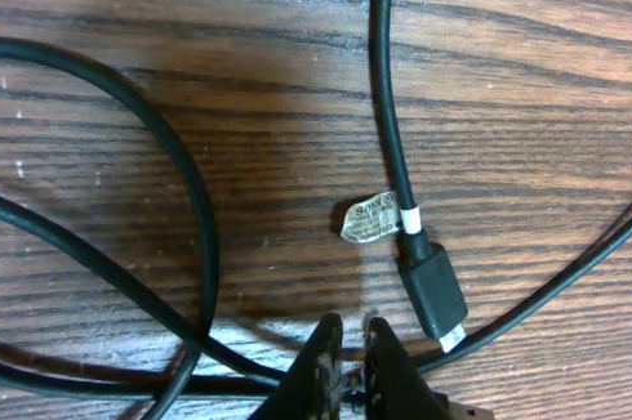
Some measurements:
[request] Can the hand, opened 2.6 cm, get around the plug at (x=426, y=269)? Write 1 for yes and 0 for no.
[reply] 1
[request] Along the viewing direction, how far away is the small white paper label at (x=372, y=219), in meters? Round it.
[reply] ~0.09 m
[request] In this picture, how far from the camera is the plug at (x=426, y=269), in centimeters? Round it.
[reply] ~10 cm
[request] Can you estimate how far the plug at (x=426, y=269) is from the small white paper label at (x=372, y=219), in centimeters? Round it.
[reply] ~2 cm
